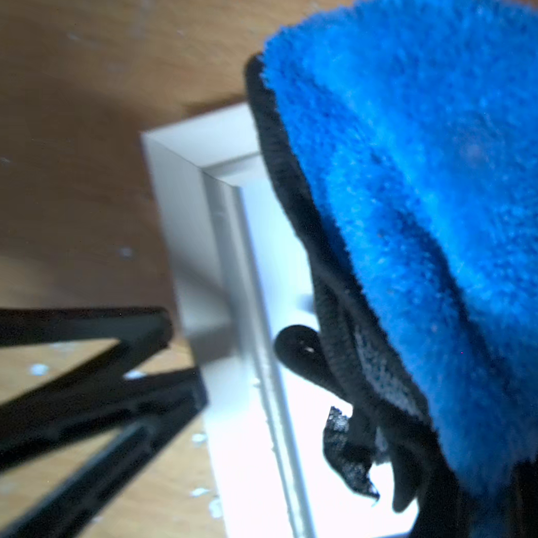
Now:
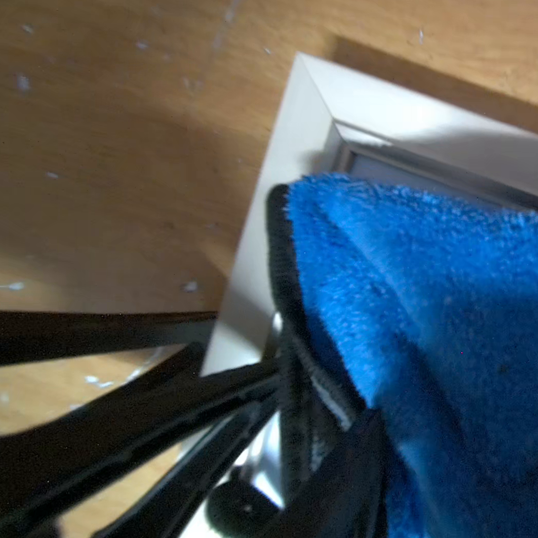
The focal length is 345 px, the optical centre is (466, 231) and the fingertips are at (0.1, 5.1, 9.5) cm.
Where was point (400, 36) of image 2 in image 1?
[296, 8]
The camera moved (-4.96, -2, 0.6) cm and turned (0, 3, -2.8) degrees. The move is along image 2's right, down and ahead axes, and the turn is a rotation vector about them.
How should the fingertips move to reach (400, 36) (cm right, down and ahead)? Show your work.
In image 1: (296, 8)
Lens distortion: small
With the camera's turn undone = (296, 8) rotated by (0, -3, 2.8) degrees = (284, -7)
Disparity in x = 284 - 400 = -116 px
Pixels from centre = 284 - 466 = -182 px
Depth = (focal length · move right - pixels from centre · move ahead) / disparity = (345 · (-4.96) - (-182) · 0.6) / (-116) = (-1711.2 - (-109.2)) / (-116) = -1602 / (-116) = 13.8 cm
Right of the camera ≈ -2.7 cm
Down from the camera ≈ -7.3 cm
Offset = (right, down, depth) - fingertips = (-2.7, -7.3, 13.8) - (0.1, 5.1, 9.5) = (-2.8, -12.4, 4.3) cm
Would the fingertips close on that exact spot? no
